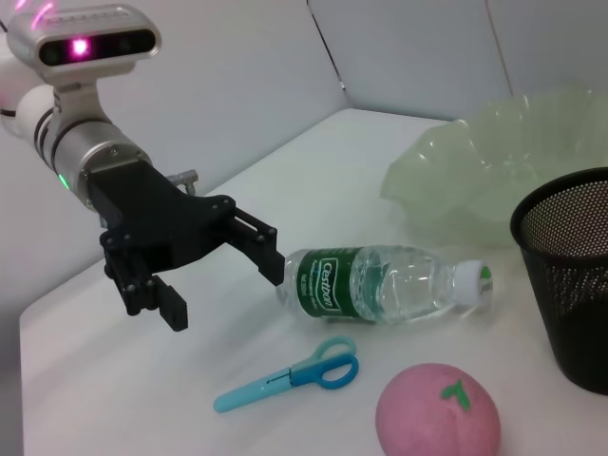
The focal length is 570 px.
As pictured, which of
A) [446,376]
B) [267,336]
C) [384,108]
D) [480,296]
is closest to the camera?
[446,376]

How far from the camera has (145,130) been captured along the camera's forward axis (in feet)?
2.716

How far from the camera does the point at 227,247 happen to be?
706 mm

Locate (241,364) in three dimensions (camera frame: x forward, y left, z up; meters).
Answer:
(0.499, 0.059, -0.117)

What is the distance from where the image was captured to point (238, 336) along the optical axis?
1.758 ft

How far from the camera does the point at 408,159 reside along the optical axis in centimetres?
58.1

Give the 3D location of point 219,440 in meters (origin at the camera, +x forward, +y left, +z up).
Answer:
(0.433, 0.068, -0.158)

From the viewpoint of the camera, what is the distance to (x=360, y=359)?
44.2cm

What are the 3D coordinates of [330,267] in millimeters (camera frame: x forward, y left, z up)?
(458, -16, -30)

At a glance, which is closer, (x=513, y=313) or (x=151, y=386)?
(x=513, y=313)

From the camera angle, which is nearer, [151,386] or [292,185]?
[151,386]

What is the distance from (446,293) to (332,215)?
0.256m

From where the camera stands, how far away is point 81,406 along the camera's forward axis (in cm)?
55.2

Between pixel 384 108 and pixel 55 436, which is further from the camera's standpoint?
pixel 384 108

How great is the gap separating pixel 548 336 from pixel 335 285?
0.159 m

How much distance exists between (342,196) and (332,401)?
1.050 ft

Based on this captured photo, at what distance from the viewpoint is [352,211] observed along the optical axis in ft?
2.126

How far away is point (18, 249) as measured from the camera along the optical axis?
786 mm

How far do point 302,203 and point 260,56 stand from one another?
0.287 meters

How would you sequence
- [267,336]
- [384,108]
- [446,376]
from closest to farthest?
[446,376]
[267,336]
[384,108]

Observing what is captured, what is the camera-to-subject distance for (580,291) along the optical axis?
293mm

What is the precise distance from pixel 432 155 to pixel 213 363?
295mm

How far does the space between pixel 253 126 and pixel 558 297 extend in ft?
2.194
